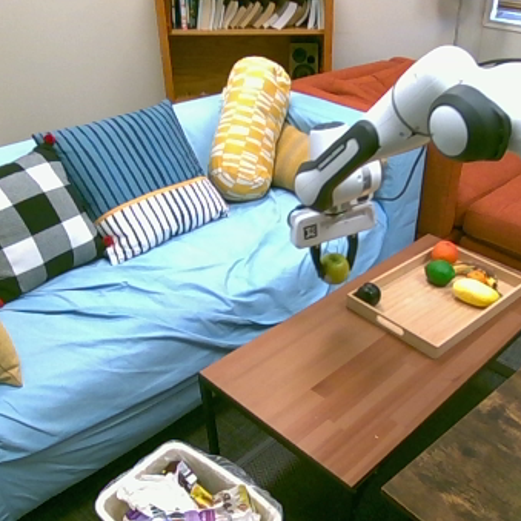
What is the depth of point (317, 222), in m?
1.311
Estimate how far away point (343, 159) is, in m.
1.055
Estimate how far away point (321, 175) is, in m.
1.106
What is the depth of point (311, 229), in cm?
131.1
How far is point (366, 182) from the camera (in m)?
1.171
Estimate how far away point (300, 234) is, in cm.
130.4
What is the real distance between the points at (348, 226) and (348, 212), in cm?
3.2
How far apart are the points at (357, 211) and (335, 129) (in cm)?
20.6
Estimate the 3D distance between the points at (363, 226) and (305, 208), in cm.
15.0
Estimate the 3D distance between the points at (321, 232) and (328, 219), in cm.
3.3
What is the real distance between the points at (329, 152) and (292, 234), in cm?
27.5
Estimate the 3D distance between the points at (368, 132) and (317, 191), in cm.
16.9
